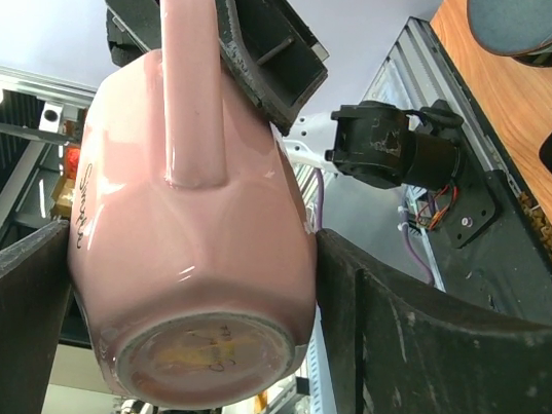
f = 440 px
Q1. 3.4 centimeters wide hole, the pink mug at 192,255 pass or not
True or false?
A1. False

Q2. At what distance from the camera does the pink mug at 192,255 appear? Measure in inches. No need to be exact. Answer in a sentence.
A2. The pink mug at 192,255 lies at roughly 4 inches from the camera.

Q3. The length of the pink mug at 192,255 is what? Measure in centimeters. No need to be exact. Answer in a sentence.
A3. The real-world length of the pink mug at 192,255 comes to approximately 11 centimeters.

